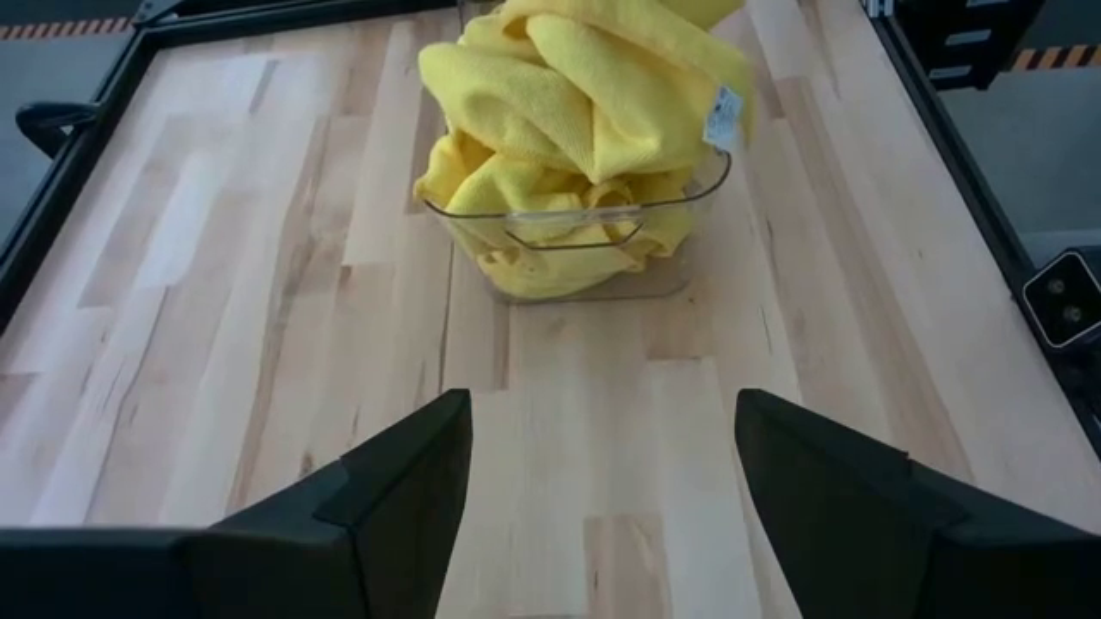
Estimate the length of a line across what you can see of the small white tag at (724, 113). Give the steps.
Real size ≈ 2.8 cm
Opposite edges: (717, 147), (730, 92)
Apparent size = √((730 - 717)² + (147 - 92)²) = 57 px
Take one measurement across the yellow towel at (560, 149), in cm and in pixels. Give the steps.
Real size ≈ 15.6 cm
Opposite edges: (434, 149), (709, 149)
Apparent size = 709 - 434 = 275 px
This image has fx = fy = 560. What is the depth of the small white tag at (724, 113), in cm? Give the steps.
Depth = focal length × real size / apparent size = 560 × 2.8 / 57 = 27.5 cm
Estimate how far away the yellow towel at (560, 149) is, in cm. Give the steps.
Depth = focal length × real size / apparent size = 560 × 15.6 / 275 = 31.8 cm
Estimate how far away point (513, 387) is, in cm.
35.4
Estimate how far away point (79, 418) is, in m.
0.382
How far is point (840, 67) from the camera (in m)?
0.462
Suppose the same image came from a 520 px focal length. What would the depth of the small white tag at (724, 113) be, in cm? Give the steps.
Depth = focal length × real size / apparent size = 520 × 2.8 / 57 = 25.5 cm
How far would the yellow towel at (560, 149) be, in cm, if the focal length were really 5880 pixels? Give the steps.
Depth = focal length × real size / apparent size = 5880 × 15.6 / 275 = 333.6 cm
